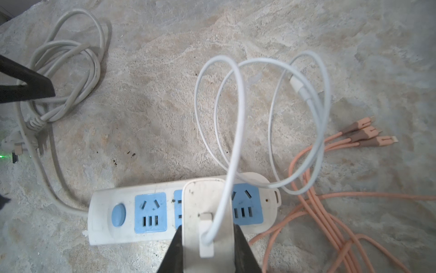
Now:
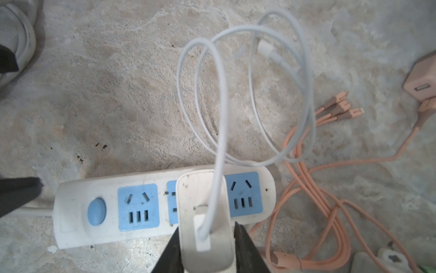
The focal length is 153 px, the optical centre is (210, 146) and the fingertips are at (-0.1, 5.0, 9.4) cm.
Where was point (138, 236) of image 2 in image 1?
[149, 238]
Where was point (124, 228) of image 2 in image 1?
[138, 231]
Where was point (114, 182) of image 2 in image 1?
[132, 189]
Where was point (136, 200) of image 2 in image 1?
[148, 206]
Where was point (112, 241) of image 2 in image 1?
[128, 241]
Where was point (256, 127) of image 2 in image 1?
[265, 149]
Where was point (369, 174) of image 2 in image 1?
[404, 214]
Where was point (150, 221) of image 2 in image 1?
[159, 225]
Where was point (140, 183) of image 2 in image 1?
[152, 192]
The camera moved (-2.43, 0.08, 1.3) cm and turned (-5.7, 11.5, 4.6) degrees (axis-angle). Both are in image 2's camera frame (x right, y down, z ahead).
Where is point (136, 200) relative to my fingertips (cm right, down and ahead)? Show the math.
Same point in image 1: (148, 206)
Lens distortion: small
Corrected for the turn = (148, 206) rotated by (5.7, -11.5, -4.6) degrees = (117, 201)
Disparity in x = 117 − 136 = -19 px
Pixels from centre = 117 − 210 = -93 px
Depth = (focal length × move right − pixels from centre × move ahead) / disparity = (153 × (-2.43) − (-93) × 1.3) / (-19) = (-371.79 − (-120.9)) / (-19) = -250.89 / (-19) = 13.2 cm
Right of the camera ≈ -6.3 cm
Down from the camera ≈ 4.3 cm
From the fingertips = (right, down, depth) − fingertips = (-6.3, 4.3, 13.2) − (-0.1, 5.0, 9.4) = (-6.2, -0.7, 3.8) cm
Between the fingers? no
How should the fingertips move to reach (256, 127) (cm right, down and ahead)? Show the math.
Same point in image 1: (265, 149)
Lens distortion: small
Corrected for the turn = (265, 149) rotated by (5.7, -11.5, -4.6) degrees = (232, 131)
Disparity in x = 232 − 256 = -24 px
Pixels from centre = 232 − 210 = 22 px
Depth = (focal length × move right − pixels from centre × move ahead) / disparity = (153 × (-2.43) − 22 × 1.3) / (-24) = (-371.79 − 28.6) / (-24) = -400.39 / (-24) = 16.7 cm
Right of the camera ≈ 5.0 cm
Down from the camera ≈ -1.9 cm
From the fingertips = (right, down, depth) − fingertips = (5.0, -1.9, 16.7) − (-0.1, 5.0, 9.4) = (5.1, -6.9, 7.3) cm
Between the fingers? no
